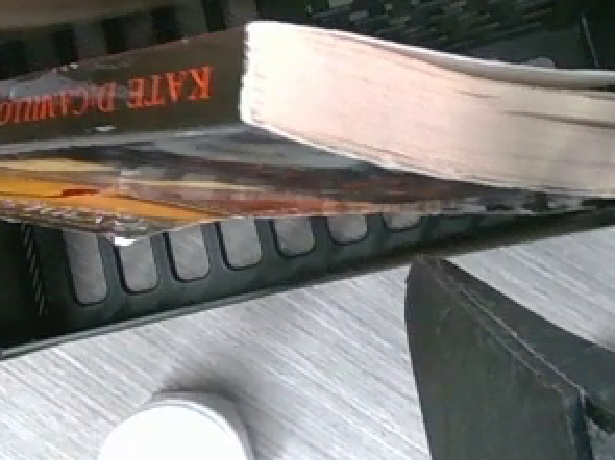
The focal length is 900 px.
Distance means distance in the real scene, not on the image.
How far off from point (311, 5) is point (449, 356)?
0.549ft

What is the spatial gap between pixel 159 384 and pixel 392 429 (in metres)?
0.104

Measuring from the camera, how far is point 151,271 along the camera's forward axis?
1.331 feet

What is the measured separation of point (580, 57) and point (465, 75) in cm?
27.4

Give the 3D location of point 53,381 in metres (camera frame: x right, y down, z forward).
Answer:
(-0.117, 0.069, 0.406)

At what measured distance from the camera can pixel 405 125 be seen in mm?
132

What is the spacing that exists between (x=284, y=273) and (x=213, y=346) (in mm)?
46

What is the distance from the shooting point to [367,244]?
15.66 inches

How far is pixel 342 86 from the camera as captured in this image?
0.124 m

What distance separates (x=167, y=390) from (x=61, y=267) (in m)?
0.073

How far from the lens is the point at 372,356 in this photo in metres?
0.403

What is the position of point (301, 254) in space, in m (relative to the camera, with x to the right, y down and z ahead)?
(-0.004, 0.010, 0.401)

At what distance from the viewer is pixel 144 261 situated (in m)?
0.406

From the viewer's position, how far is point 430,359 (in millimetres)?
138

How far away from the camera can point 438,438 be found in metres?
0.135

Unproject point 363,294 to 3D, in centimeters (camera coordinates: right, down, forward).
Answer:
(2.3, 2.8, 40.4)

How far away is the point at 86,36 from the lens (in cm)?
40.0
